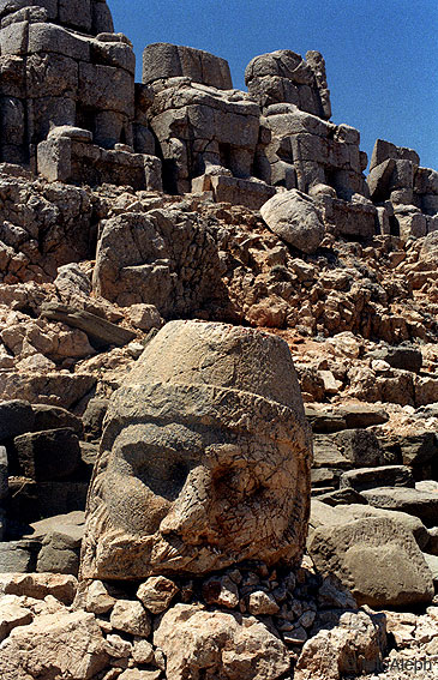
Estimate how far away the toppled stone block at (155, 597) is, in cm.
311.5
